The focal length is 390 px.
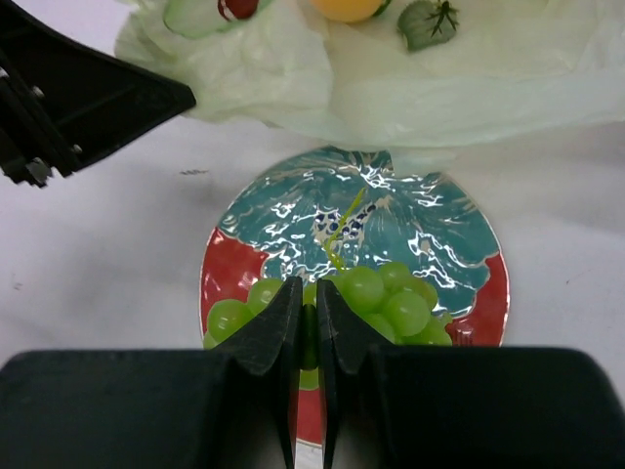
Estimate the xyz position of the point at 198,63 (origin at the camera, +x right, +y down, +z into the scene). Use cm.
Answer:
(-6.0, -9.2, 20.8)

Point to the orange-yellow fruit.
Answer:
(342, 8)

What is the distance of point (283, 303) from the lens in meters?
0.12

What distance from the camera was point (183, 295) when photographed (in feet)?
1.01

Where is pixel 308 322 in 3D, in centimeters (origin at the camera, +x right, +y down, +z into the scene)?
(0.0, 2.8, 12.2)

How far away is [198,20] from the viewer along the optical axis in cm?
18.1

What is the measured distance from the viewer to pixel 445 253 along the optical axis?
0.875 ft

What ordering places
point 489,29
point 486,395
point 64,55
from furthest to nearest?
point 489,29, point 64,55, point 486,395

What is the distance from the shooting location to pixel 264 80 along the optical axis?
0.729ft

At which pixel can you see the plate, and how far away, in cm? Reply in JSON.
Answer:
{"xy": [223, 254], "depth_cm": 29.1}

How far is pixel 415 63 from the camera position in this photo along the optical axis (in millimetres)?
334

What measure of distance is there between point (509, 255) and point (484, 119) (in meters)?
0.10

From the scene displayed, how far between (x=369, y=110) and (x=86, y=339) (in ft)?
0.94

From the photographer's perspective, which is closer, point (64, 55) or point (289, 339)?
point (289, 339)

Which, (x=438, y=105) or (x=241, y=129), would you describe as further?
(x=241, y=129)

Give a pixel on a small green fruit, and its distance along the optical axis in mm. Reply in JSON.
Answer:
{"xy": [427, 24], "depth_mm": 342}

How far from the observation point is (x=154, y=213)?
1.101 feet

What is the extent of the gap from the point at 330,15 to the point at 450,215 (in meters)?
0.22

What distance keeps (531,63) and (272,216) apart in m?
0.25

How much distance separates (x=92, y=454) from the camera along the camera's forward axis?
2.9 centimetres
